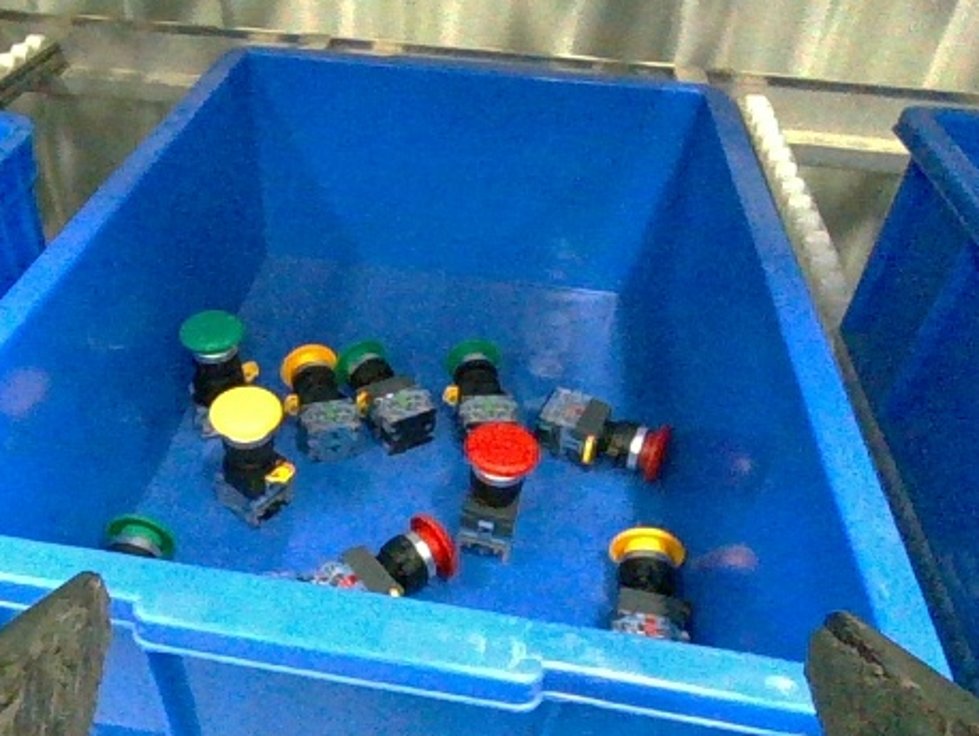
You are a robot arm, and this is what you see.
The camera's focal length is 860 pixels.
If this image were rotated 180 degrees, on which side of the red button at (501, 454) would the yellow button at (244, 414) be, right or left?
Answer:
right
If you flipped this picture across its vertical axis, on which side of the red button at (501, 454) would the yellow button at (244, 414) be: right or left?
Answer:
right
